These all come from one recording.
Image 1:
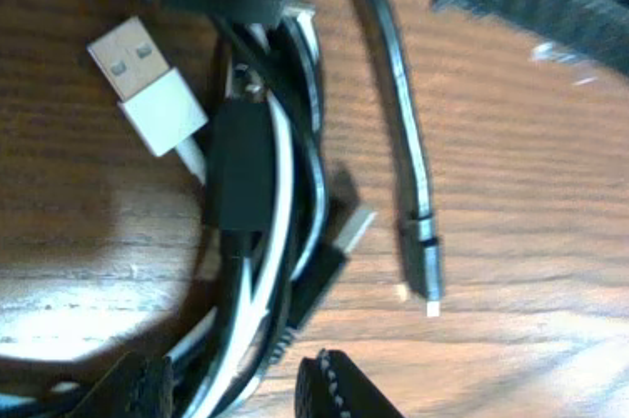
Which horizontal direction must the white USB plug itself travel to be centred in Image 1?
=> right
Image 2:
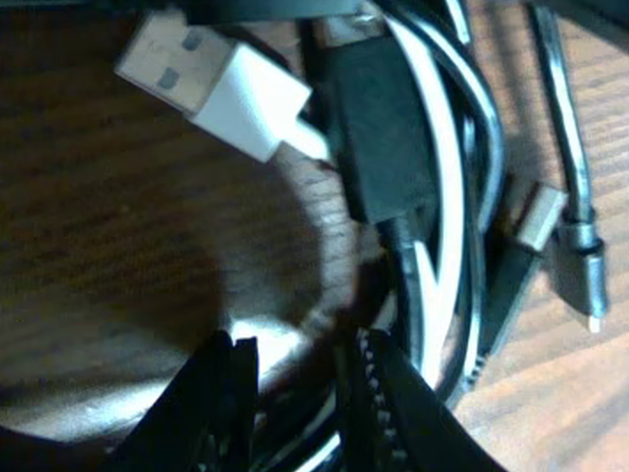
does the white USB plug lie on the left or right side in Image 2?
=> left
